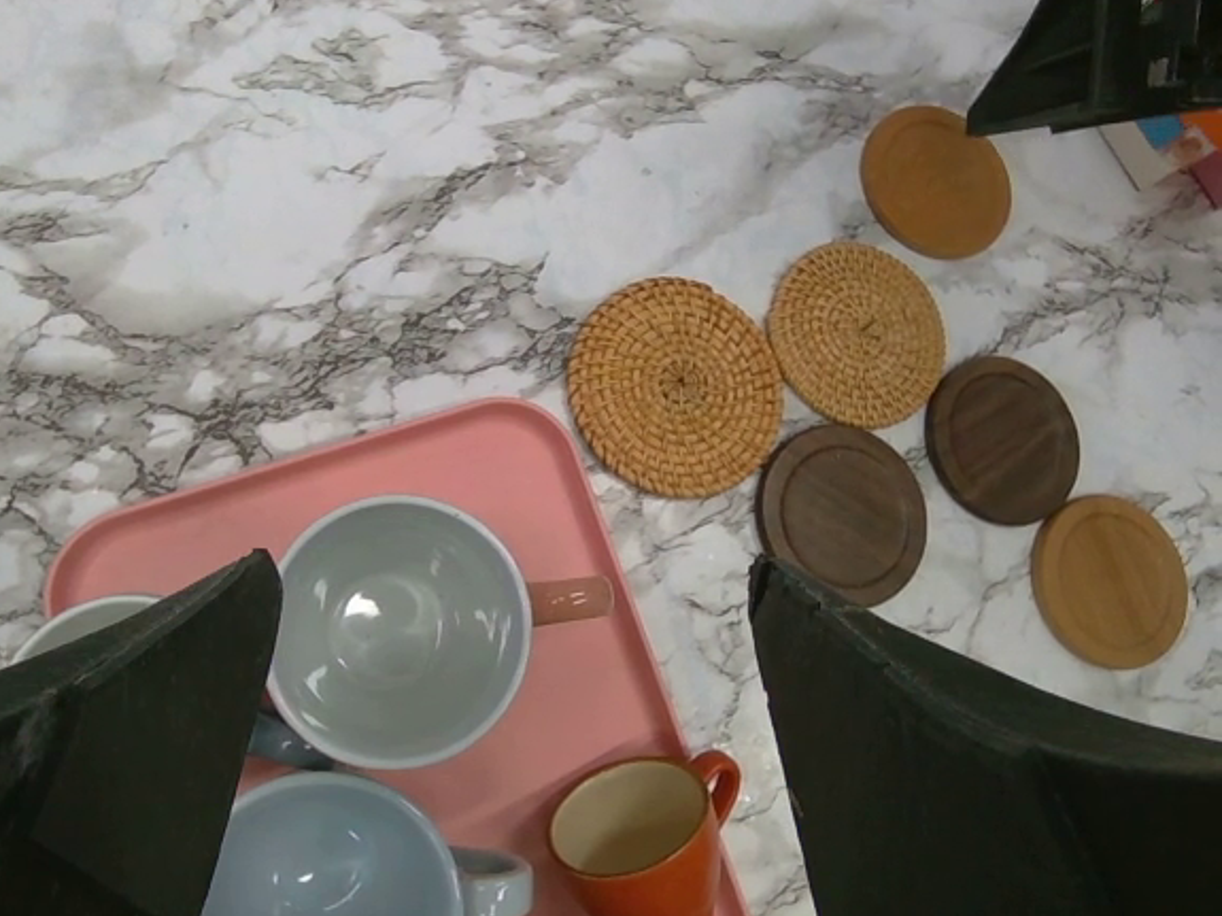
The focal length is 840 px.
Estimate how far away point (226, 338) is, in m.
0.36
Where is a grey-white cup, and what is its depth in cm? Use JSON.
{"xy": [336, 876], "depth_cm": 28.7}
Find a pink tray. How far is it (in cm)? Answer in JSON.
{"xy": [496, 458], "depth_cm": 37.1}
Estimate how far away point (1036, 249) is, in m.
0.46
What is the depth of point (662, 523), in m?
0.39
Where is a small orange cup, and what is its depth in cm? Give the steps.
Pixel: (634, 840)
Opposite edges: (551, 828), (718, 861)
Span in the image = √((718 − 551)² + (861 − 828)²) = 170 px
Real span ≈ 6.4 cm
Depth = focal length × real span / span in the image = 840 × 6.4 / 170 = 31.6 cm
